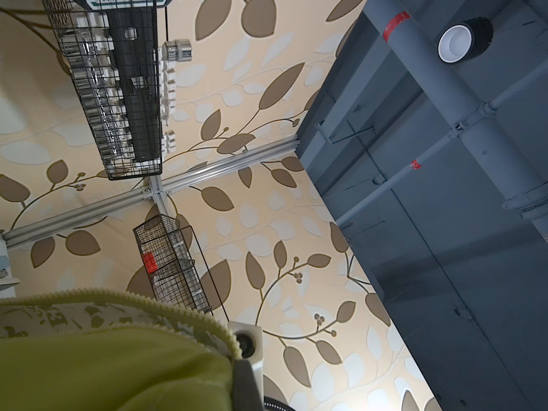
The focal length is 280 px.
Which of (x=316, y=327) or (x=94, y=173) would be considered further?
(x=316, y=327)

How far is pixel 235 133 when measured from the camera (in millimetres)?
832

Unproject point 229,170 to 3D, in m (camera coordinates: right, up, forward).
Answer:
(-0.160, 0.112, 0.940)

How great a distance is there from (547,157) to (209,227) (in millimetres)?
2365

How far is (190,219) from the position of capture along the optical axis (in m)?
0.837

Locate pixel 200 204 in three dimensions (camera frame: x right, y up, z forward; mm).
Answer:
(-243, 2, 867)

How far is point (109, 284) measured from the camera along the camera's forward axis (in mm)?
702

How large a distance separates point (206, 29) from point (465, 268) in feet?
10.427

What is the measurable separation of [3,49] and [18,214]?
1.441 feet

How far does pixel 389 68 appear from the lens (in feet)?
8.516

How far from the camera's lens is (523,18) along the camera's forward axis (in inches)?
80.92

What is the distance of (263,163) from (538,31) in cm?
209.6

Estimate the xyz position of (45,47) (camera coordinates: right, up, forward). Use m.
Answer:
(-0.340, 0.220, 0.370)

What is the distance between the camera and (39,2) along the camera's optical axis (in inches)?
12.89

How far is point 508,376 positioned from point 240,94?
3.527 m

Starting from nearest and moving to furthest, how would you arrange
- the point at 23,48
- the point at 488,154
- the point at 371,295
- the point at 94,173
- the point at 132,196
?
1. the point at 23,48
2. the point at 94,173
3. the point at 132,196
4. the point at 371,295
5. the point at 488,154

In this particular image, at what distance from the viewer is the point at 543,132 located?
2102mm

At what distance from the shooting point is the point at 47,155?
0.519m

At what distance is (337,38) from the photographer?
0.727 meters

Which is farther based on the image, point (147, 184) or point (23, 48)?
point (147, 184)

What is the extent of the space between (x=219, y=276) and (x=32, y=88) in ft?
1.949

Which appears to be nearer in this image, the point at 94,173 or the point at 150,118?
the point at 150,118

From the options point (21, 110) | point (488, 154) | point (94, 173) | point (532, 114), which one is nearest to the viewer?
point (21, 110)
